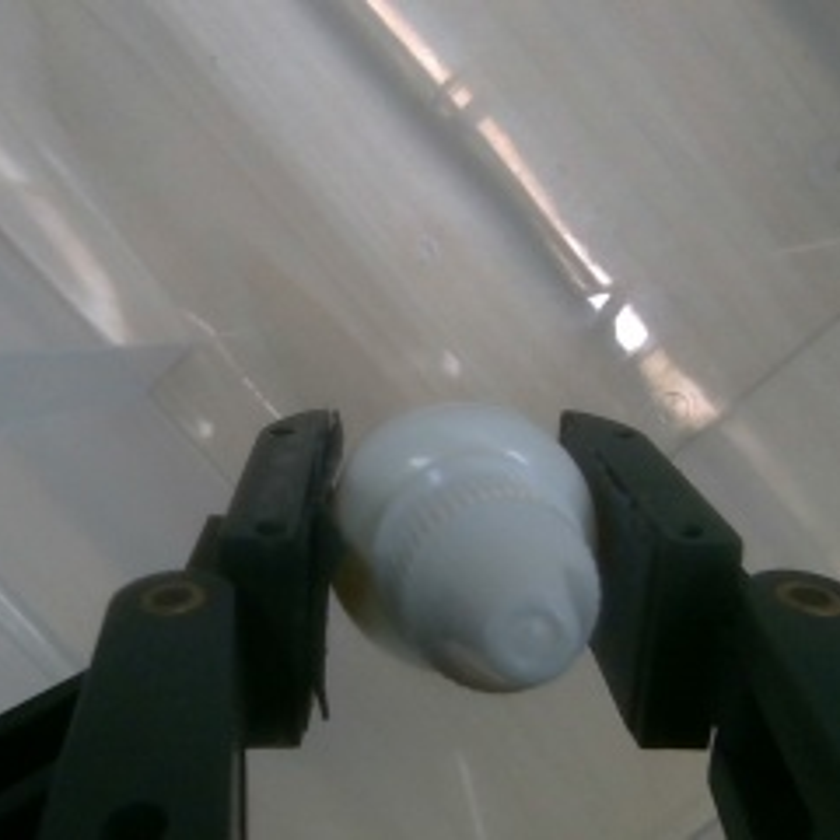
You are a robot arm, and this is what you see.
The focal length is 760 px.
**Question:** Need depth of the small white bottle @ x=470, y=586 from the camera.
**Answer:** 0.070 metres

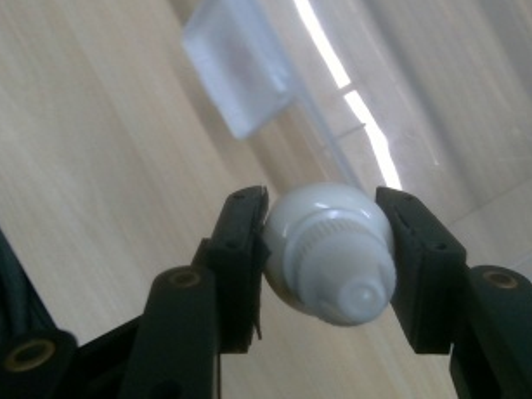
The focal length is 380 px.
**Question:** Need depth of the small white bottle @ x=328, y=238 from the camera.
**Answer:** 0.075 metres

